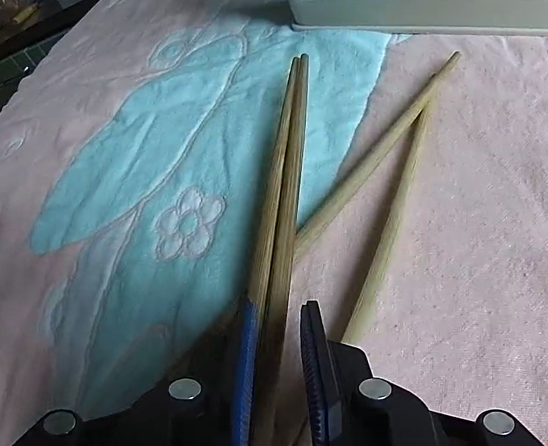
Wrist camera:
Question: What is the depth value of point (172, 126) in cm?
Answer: Around 23.4 cm.

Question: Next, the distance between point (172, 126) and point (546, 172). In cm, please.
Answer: Around 20.0 cm.

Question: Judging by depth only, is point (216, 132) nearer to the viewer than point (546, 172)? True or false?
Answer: False.

